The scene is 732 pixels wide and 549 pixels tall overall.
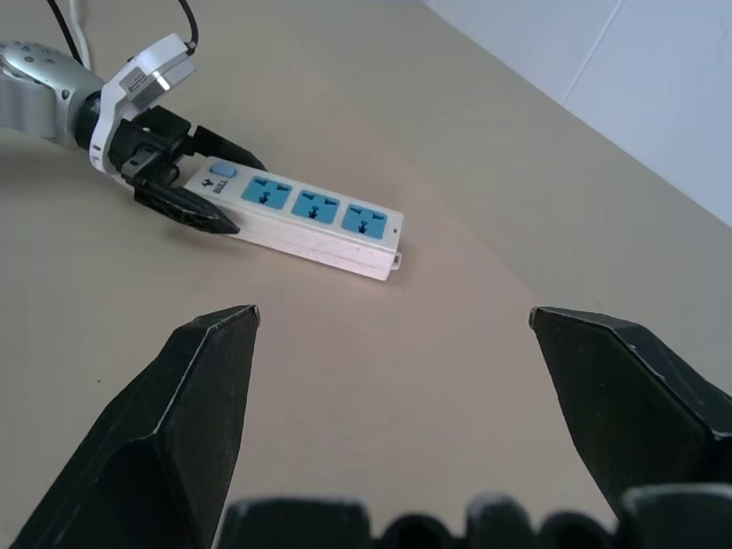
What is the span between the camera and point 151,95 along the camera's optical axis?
0.31m

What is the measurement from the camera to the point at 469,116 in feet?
2.14

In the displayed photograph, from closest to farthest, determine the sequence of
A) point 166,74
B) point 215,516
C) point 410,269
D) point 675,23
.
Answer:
point 215,516 → point 166,74 → point 410,269 → point 675,23

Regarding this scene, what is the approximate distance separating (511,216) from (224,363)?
1.556 ft

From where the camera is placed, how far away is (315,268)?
380 millimetres

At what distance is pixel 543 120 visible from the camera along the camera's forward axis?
0.71 metres

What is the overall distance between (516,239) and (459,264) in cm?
9.3

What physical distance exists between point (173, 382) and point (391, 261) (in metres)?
0.31

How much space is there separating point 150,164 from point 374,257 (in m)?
0.18

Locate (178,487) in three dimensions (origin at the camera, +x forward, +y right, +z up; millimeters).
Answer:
(62, -25, -30)

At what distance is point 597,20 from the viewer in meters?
0.65

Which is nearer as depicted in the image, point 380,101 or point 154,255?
point 154,255

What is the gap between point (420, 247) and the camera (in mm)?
433

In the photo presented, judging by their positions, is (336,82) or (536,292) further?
(336,82)

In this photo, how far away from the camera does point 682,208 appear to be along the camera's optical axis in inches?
24.59

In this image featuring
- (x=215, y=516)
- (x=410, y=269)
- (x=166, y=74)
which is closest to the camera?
(x=215, y=516)

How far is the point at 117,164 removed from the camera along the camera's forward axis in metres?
0.33

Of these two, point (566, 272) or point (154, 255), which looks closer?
point (154, 255)

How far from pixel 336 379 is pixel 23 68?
0.31 meters

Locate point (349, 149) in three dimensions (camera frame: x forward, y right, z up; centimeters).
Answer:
(51.2, -1.2, 14.0)

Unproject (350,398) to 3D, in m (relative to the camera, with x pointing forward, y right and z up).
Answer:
(0.303, -0.006, -0.085)

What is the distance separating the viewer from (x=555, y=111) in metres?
0.74

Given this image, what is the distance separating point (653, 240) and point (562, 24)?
0.38m
